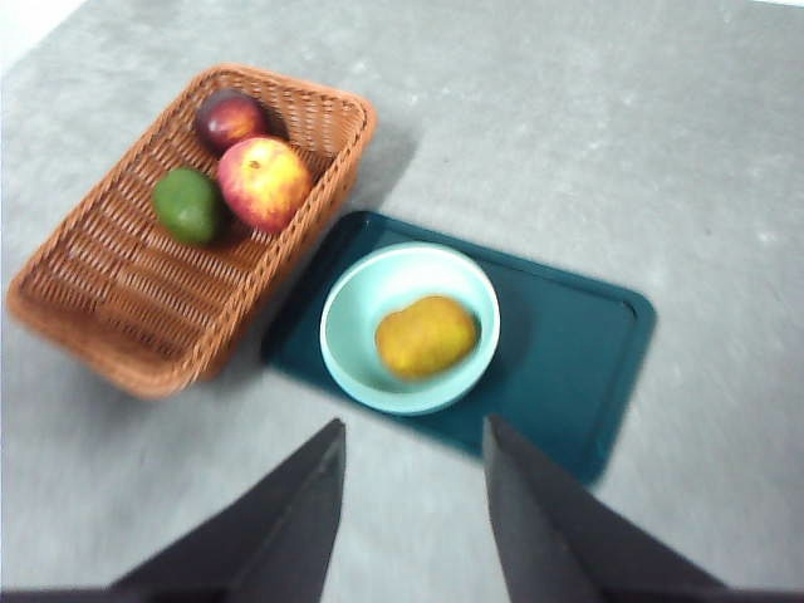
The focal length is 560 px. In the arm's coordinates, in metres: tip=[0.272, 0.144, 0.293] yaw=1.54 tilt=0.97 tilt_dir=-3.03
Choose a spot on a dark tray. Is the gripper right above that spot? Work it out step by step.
Dark tray: at (559, 377)
Spot straight below the gripper: (501, 591)
Offset right in the image ~ 0.052 m
Offset up in the image ~ 0.132 m
Image right, in the arm's axes = (cos(yaw), sin(yaw)) = (cos(1.54), sin(1.54)) = (0.031, 1.000)
Image up, in the arm's axes = (-sin(yaw), cos(yaw)) = (-1.000, 0.031)
Move = offset right * image right + offset up * image up = 0.052 * (0.031, 1.000) + 0.132 * (-1.000, 0.031) = (-0.130, 0.056) m
New position = tip + move = (0.272, 0.144) + (-0.130, 0.056) = (0.142, 0.200) m
Distance to move = sqrt((-0.130)**2 + 0.056**2) = 0.142 m
Lined up (within 0.02 m)? 0.142 >= 0.02, so no
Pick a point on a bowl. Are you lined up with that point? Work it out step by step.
Bowl: at (403, 273)
Spot straight below the gripper: (501, 591)
Offset right in the image ~ -0.051 m
Offset up in the image ~ 0.205 m
Image right, in the arm's axes = (cos(yaw), sin(yaw)) = (cos(1.54), sin(1.54)) = (0.031, 1.000)
Image up, in the arm's axes = (-sin(yaw), cos(yaw)) = (-1.000, 0.031)
Move = offset right * image right + offset up * image up = -0.051 * (0.031, 1.000) + 0.205 * (-1.000, 0.031) = (-0.207, -0.045) m
New position = tip + move = (0.272, 0.144) + (-0.207, -0.045) = (0.065, 0.099) m
Distance to move = sqrt((-0.207)**2 + (-0.045)**2) = 0.212 m
Lined up (within 0.02 m)? 0.212 >= 0.02, so no
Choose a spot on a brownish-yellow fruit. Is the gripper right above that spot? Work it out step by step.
Brownish-yellow fruit: at (422, 338)
Spot straight below the gripper: (501, 591)
Offset right in the image ~ -0.036 m
Offset up in the image ~ 0.142 m
Image right, in the arm's axes = (cos(yaw), sin(yaw)) = (cos(1.54), sin(1.54)) = (0.031, 1.000)
Image up, in the arm's axes = (-sin(yaw), cos(yaw)) = (-1.000, 0.031)
Move = offset right * image right + offset up * image up = -0.036 * (0.031, 1.000) + 0.142 * (-1.000, 0.031) = (-0.143, -0.032) m
New position = tip + move = (0.272, 0.144) + (-0.143, -0.032) = (0.129, 0.112) m
Distance to move = sqrt((-0.143)**2 + (-0.032)**2) = 0.147 m
Lined up (within 0.02 m)? 0.147 >= 0.02, so no
